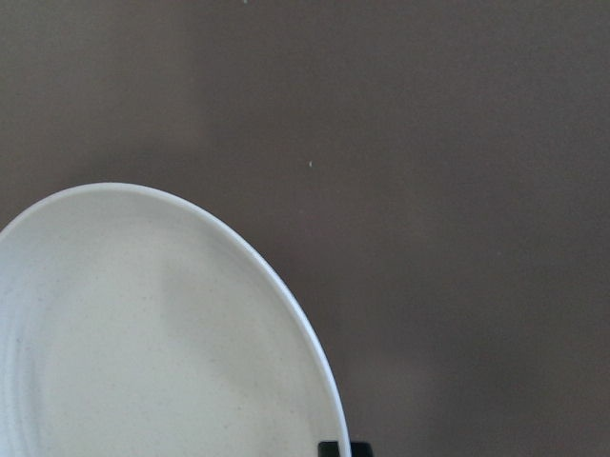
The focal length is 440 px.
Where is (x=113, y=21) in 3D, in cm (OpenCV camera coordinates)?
(-9.9, -10.6, 22.6)

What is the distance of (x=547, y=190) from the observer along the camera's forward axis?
0.548 ft

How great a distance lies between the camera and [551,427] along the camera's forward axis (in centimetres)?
17.4

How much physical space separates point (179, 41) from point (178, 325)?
13.5cm

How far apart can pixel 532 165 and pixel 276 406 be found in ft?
0.44

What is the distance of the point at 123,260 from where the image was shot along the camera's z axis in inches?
7.35

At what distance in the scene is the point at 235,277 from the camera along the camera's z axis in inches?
6.78

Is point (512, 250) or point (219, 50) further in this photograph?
point (219, 50)

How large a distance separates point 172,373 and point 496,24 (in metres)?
0.19

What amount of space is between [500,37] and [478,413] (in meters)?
0.15

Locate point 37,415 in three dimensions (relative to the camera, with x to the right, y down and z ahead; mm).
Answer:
(-130, 91, 212)

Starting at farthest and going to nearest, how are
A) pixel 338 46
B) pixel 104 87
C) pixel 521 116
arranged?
pixel 104 87 → pixel 338 46 → pixel 521 116

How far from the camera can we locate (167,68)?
0.715ft

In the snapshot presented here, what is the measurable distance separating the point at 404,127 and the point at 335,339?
9.9 centimetres

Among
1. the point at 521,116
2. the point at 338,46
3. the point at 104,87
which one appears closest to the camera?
the point at 521,116

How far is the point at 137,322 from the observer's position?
0.623 ft

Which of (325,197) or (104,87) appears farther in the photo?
(104,87)

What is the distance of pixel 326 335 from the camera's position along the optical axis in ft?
0.66

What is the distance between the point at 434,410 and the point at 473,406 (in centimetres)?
1.6

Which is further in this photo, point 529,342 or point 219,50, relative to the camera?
point 219,50

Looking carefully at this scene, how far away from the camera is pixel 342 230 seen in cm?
19.5

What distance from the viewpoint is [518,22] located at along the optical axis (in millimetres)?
165

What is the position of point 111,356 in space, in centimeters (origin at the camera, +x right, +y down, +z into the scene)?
(-8.7, 5.8, 19.6)
